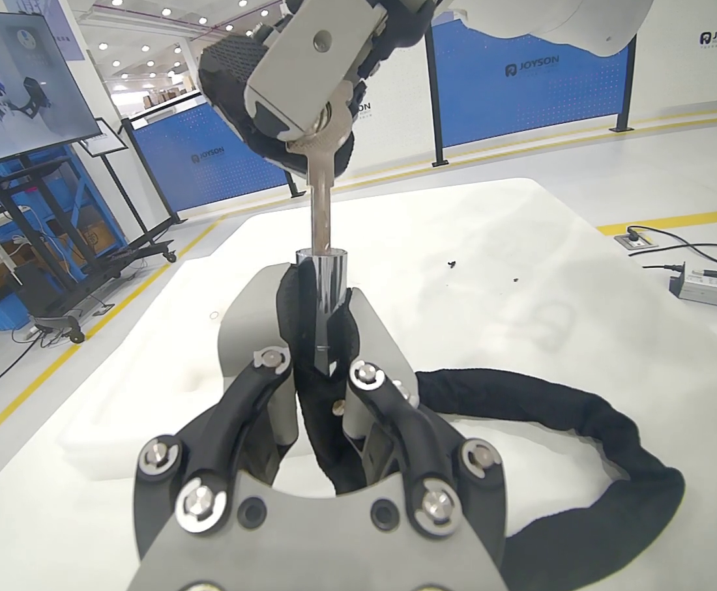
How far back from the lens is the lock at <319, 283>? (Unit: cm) Approx. 11.5 cm
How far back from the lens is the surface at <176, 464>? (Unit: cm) Approx. 6.5 cm
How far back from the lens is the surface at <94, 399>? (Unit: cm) Approx. 23.4 cm
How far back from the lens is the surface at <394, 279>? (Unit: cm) Approx. 39.6 cm
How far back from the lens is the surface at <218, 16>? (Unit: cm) Approx. 427.1 cm
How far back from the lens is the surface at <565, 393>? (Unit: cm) Approx. 20.7 cm
